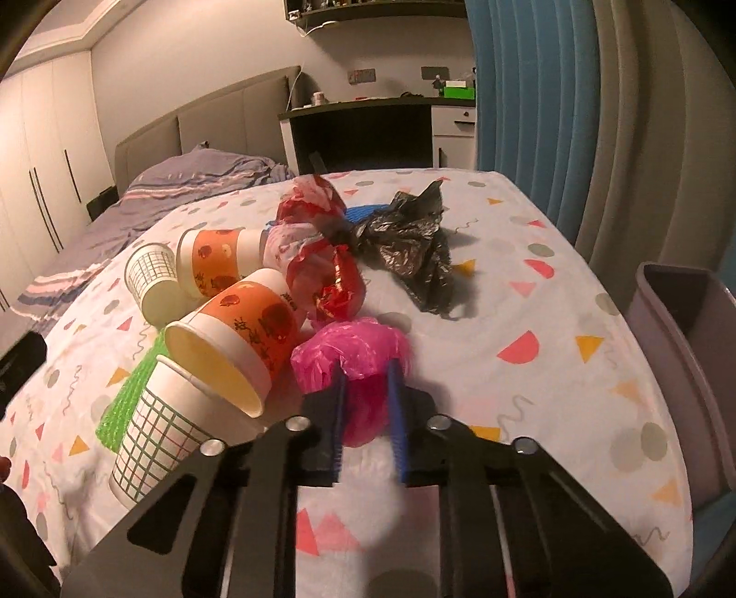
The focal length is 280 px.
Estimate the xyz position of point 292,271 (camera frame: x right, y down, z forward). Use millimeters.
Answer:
(-43, -17, 160)

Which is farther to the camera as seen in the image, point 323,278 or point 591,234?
point 591,234

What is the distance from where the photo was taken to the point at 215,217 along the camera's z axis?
1.524 feet

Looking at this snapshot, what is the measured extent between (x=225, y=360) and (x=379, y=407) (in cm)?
7.6

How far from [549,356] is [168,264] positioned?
34.3cm

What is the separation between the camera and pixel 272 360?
0.147 meters

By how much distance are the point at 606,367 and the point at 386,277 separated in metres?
0.204

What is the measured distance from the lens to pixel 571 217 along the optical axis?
44.5 cm

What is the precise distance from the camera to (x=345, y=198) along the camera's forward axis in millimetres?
432

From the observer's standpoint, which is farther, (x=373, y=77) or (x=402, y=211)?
(x=373, y=77)

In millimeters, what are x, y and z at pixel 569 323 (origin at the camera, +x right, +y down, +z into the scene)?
(165, 18, 188)

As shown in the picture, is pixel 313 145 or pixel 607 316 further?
pixel 313 145

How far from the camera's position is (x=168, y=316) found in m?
0.225

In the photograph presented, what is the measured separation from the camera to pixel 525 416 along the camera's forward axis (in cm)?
14.0

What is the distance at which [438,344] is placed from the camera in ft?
0.628

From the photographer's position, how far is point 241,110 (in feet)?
4.452

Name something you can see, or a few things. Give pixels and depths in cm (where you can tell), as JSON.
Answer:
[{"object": "grey bin", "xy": [685, 349]}, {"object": "black plastic bag", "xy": [409, 244], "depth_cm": 22.0}, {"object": "crumpled pink plastic bag", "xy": [354, 353], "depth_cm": 12.0}]

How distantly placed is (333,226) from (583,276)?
10.31 inches
